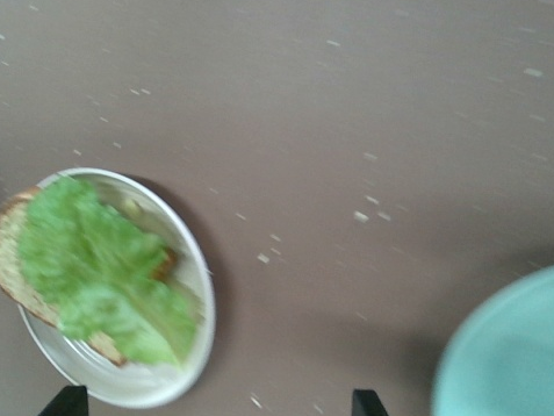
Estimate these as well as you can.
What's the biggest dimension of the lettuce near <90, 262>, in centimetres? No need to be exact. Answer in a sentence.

The longest visible dimension of the lettuce near <90, 262> is 16 centimetres.

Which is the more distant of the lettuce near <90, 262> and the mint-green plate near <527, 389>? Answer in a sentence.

Comparing how far the lettuce near <90, 262> and the mint-green plate near <527, 389> are from the camera, the farther is the lettuce.

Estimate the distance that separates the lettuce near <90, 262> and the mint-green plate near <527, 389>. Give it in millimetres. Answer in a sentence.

The segment joining the lettuce near <90, 262> and the mint-green plate near <527, 389> has a length of 301 millimetres.

